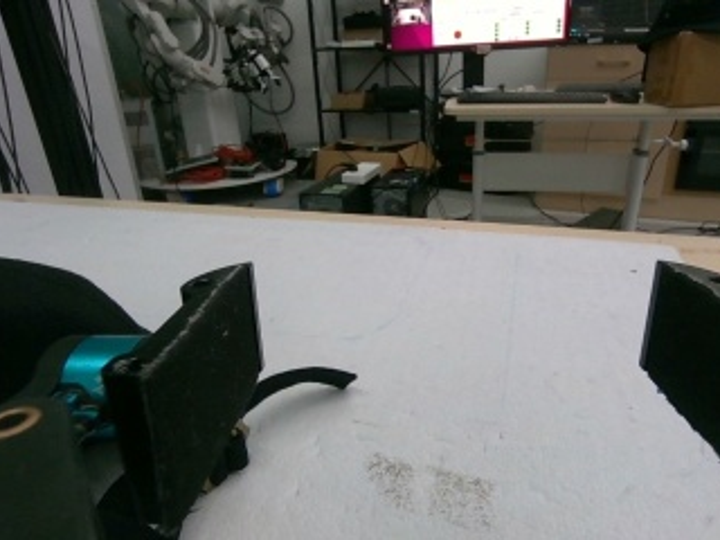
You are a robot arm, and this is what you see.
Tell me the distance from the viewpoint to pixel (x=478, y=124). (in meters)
Roughly 1.80 m.
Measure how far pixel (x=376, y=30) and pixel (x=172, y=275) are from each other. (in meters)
Approximately 3.10 m.
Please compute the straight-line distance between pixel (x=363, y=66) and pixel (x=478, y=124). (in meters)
About 1.86 m apart.
